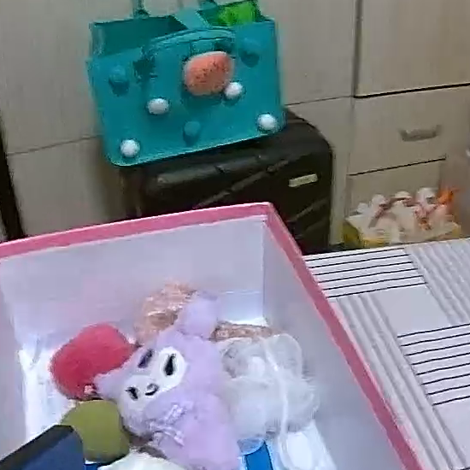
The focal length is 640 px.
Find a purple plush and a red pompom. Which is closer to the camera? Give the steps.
Purple plush: at (177, 397), depth ≈ 35.9 cm
Red pompom: at (86, 358), depth ≈ 42.7 cm
Compare the depths: 35.9 < 42.7
Closer: purple plush
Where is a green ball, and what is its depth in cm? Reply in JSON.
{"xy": [98, 427], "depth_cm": 38.3}
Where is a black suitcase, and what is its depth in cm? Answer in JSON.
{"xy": [232, 175], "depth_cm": 102.0}
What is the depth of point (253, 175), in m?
1.032
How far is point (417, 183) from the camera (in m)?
1.485
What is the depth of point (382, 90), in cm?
129.4
